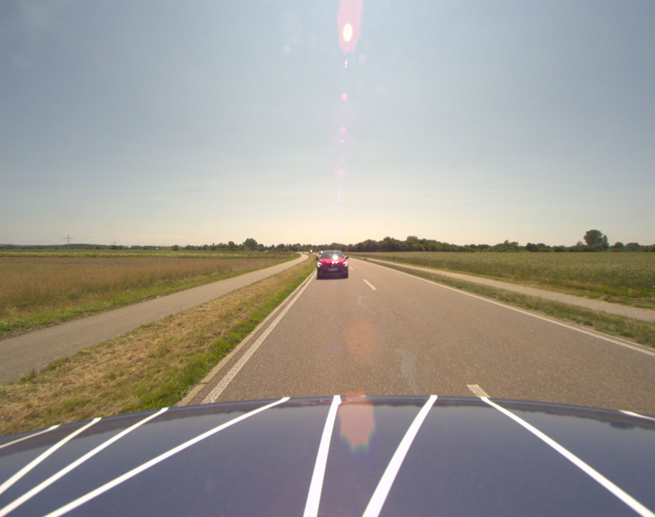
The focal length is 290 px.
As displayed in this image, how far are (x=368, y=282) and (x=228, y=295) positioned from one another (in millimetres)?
6723

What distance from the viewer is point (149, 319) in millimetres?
9058

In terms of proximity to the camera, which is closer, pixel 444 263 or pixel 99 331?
pixel 99 331

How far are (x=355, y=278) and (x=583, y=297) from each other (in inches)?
411

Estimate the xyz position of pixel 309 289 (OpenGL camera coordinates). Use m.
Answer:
(-0.77, -1.34, -12.76)

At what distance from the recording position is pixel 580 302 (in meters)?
11.1

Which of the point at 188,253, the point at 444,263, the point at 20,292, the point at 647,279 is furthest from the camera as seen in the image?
the point at 188,253

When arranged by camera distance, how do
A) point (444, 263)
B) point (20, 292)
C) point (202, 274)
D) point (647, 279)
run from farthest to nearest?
1. point (444, 263)
2. point (202, 274)
3. point (647, 279)
4. point (20, 292)

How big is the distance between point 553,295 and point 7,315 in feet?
65.8

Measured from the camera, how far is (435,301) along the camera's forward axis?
8867 millimetres

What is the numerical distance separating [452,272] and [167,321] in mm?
23401

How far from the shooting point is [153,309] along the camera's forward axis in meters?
10.7

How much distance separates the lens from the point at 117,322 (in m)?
8.81

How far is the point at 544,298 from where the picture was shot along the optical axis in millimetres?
11848

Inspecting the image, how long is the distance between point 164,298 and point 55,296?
3.49m

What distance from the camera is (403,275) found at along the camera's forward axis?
17.3m

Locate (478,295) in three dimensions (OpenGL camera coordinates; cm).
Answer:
(521, -125, -966)

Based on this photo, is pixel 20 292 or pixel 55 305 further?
pixel 55 305

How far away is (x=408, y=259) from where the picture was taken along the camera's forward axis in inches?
1701

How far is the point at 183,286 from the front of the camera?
1611cm

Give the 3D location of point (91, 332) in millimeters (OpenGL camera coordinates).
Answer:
(-6152, -1930, -7752)

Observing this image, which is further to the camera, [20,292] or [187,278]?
[187,278]

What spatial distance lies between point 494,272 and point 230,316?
70.2 feet
